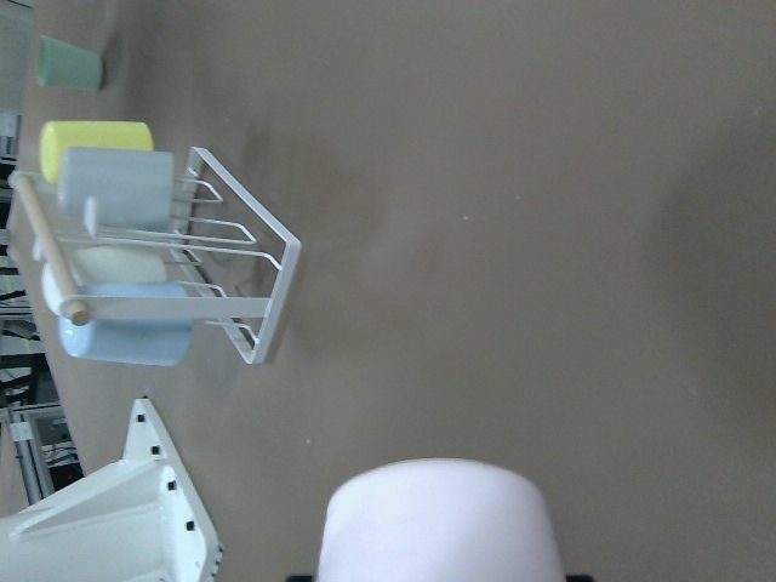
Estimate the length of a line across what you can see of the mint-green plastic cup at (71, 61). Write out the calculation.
Actual size ≈ 6.3 cm
Opposite edges: (68, 87), (73, 46)
Size in pixels = sqrt((73 - 68)^2 + (87 - 46)^2) = 41 px
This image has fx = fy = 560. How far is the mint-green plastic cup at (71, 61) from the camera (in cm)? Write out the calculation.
Distance = focal length * actual size / size in pixels = 560 * 6.3 / 41 = 86.0 cm
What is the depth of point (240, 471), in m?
0.57
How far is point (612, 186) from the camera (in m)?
0.28
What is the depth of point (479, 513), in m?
0.12
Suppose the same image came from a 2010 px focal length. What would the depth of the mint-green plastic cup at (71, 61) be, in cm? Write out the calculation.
Distance = focal length * actual size / size in pixels = 2010 * 6.3 / 41 = 308.9 cm
